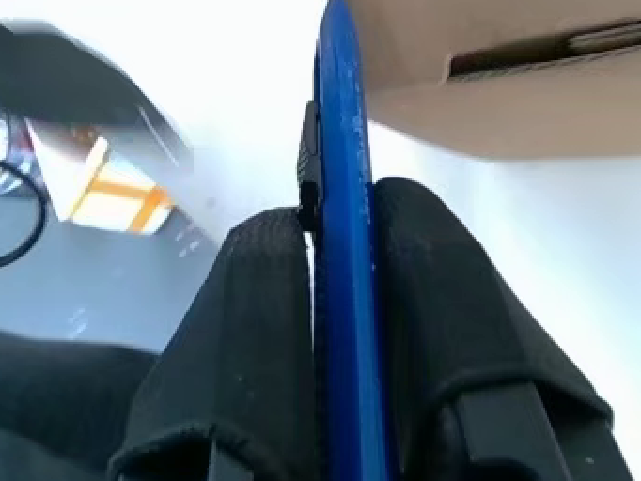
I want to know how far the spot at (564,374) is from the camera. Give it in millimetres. Approximately 64 millimetres.
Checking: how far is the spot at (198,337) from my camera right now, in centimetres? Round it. Approximately 7 centimetres.
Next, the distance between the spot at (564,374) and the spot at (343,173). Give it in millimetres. Approximately 32 millimetres.
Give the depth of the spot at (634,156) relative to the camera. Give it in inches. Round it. Approximately 7 inches.
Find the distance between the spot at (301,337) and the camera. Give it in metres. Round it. Approximately 0.07 metres.
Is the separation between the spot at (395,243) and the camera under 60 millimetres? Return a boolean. False
